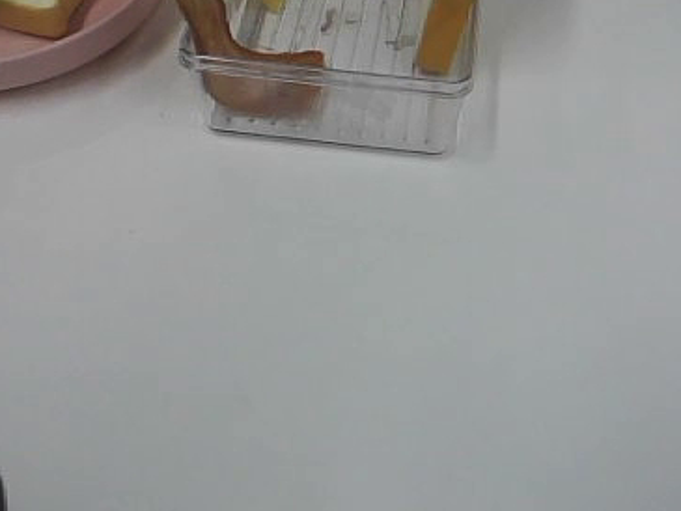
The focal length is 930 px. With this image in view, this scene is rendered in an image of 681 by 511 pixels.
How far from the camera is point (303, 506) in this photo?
1.120 ft

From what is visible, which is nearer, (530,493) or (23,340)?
(530,493)

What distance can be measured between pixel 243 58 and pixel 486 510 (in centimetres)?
22.2

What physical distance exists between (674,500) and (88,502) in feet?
0.711

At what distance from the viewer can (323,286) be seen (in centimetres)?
40.1

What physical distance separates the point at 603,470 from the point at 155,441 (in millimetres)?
171

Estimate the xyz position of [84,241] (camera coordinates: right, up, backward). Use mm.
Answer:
(-112, 6, -416)

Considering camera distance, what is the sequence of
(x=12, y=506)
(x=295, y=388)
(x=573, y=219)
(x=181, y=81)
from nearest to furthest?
(x=12, y=506) < (x=295, y=388) < (x=573, y=219) < (x=181, y=81)

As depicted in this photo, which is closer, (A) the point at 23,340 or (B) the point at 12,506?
(B) the point at 12,506

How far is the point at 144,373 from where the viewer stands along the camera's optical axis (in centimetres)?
37.5

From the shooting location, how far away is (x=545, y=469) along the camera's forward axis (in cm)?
35.0

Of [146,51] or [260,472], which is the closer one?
[260,472]

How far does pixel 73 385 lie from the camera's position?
372 millimetres

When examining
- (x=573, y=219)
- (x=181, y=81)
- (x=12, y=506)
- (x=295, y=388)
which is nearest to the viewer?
(x=12, y=506)

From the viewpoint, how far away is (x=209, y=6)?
17.16 inches

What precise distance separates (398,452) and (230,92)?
18.5 cm

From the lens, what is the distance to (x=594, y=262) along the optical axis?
0.410m

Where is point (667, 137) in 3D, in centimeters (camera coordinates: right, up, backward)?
(16.0, 5.8, -45.7)

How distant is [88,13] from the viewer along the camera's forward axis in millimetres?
504

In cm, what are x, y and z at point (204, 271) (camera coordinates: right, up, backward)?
(-5.9, -0.7, -40.6)

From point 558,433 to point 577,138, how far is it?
16.2cm

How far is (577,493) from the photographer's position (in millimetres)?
344

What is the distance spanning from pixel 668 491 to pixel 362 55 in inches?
10.52
